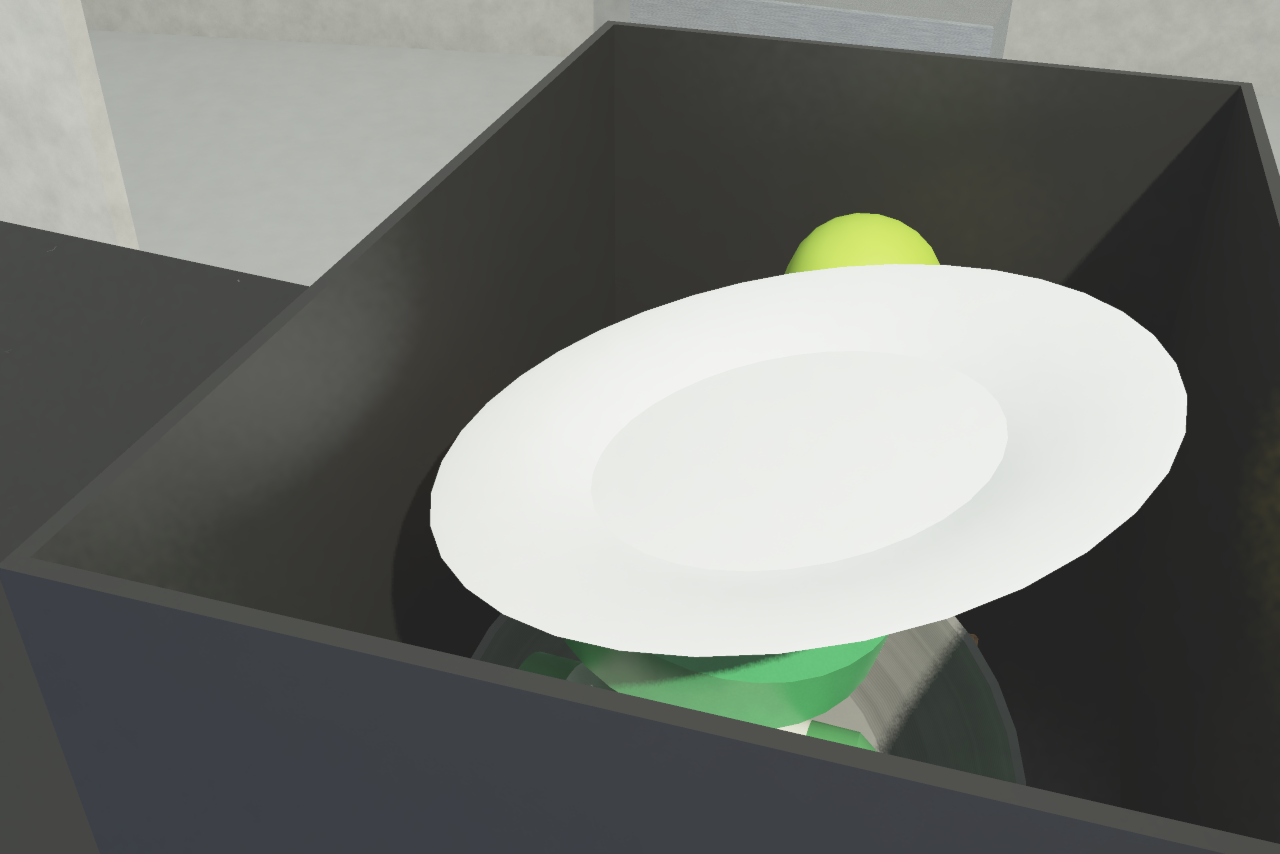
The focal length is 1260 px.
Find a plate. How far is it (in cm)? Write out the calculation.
Pixel: (808, 460)
Edges: (431, 517), (1186, 402)
Span in pixels = √((1186 - 431)² + (517 - 402)²) = 764 px
Actual span ≈ 20.2 cm
Distance from the camera = focal length × actual span / span in pixels = 1260 × 20.2 / 764 = 33.3 cm
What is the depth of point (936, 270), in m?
0.425
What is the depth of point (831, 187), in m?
0.552
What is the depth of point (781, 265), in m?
0.579
